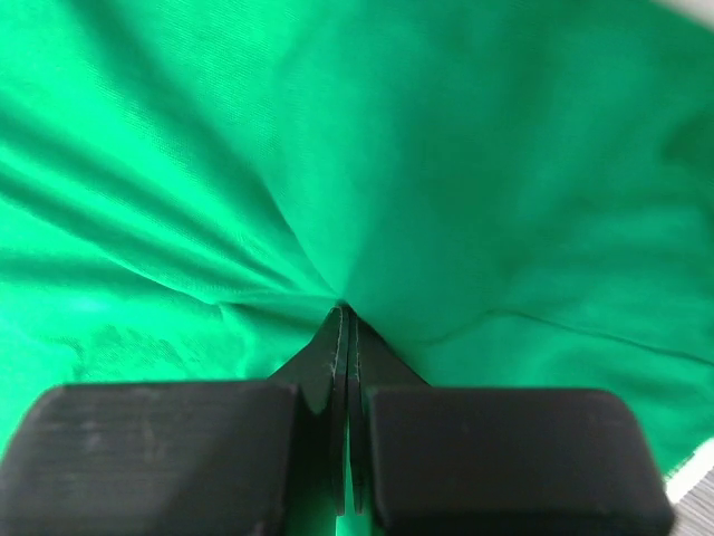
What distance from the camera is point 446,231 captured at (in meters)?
0.136

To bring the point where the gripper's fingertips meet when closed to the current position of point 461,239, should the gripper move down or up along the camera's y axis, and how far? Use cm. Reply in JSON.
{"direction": "up", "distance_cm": 2.7}

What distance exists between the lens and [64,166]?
143 millimetres

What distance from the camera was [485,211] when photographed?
13.1cm

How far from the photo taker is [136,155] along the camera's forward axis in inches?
5.50

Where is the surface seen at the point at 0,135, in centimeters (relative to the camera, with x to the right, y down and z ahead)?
(-11.6, -4.3, 14.0)

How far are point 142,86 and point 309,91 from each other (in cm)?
5.2

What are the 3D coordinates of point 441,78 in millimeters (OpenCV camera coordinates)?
(23, -52, 119)

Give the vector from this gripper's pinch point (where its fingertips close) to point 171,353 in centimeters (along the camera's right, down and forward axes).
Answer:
(-6.9, 1.5, 1.8)

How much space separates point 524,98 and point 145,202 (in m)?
0.122

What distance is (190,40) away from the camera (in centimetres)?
12.7

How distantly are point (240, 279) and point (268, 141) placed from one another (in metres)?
0.047

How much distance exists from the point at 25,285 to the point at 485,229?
170 millimetres

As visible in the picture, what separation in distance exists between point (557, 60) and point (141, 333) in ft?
0.551

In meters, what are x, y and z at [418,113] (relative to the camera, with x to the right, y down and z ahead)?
(0.017, -0.044, 0.123)

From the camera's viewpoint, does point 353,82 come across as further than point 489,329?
No

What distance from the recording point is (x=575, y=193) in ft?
0.403

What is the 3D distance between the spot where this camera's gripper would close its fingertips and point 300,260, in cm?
2.6

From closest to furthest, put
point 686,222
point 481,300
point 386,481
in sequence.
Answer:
point 386,481, point 686,222, point 481,300

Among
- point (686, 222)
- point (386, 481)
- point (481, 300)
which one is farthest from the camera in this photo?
point (481, 300)

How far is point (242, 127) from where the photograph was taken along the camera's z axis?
136 millimetres

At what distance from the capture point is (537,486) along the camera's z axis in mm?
30

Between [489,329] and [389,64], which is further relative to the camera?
[489,329]

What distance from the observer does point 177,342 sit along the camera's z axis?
0.545 feet

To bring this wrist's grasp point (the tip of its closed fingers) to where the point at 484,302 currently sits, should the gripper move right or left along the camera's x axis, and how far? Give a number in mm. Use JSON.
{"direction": "right", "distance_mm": 44}

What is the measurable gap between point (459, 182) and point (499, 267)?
29mm

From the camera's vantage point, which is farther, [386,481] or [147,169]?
[147,169]
